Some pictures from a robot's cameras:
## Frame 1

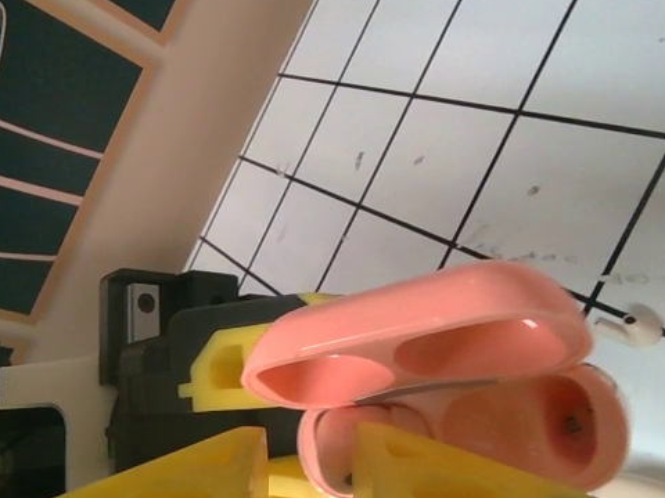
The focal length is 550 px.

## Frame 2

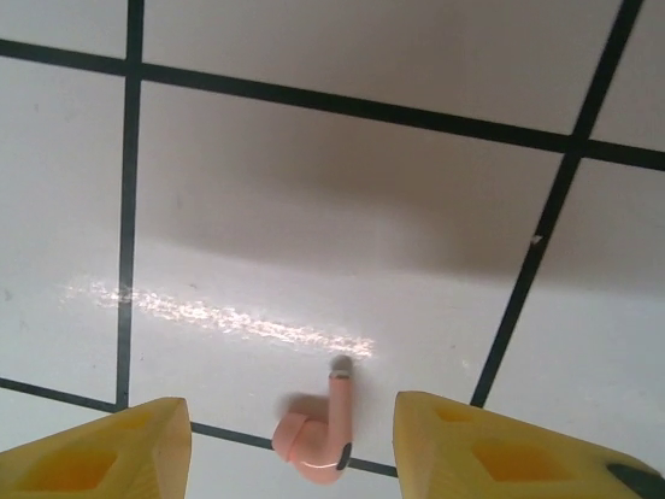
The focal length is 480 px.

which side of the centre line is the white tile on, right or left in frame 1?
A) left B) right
B)
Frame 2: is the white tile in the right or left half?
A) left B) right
A)
